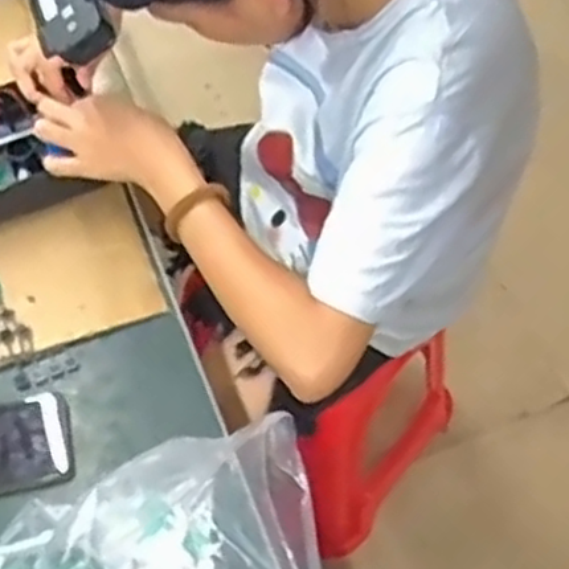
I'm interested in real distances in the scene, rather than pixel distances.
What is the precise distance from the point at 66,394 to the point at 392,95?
0.369 meters

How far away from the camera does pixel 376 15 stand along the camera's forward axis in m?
0.783

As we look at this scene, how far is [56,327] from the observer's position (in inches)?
31.85

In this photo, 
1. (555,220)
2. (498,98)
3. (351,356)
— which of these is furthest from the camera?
(555,220)

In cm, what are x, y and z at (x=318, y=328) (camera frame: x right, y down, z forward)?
(2.6, 3.5, 70.7)

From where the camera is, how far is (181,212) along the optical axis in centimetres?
77.2

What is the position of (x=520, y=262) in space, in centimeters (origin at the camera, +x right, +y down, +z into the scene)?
(42.4, -3.9, 161.7)

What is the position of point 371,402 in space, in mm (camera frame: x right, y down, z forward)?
(112, 153, 1160)

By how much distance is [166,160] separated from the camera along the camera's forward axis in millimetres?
792

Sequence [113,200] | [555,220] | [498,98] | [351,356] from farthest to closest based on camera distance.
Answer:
[555,220]
[113,200]
[498,98]
[351,356]

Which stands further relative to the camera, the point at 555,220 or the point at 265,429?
the point at 555,220

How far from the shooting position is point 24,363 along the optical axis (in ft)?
2.600

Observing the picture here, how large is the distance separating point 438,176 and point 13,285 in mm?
396

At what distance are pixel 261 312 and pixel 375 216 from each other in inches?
4.88

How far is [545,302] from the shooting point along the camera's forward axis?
5.289 feet

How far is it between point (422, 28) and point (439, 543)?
94.3 cm

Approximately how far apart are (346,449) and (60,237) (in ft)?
1.748

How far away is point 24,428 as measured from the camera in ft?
2.434

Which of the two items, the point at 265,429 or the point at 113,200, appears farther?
the point at 113,200

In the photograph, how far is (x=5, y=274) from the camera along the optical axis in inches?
33.21

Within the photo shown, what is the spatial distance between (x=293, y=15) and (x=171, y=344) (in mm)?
296

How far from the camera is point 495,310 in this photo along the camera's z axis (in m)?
1.614

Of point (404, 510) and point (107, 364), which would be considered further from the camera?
point (404, 510)
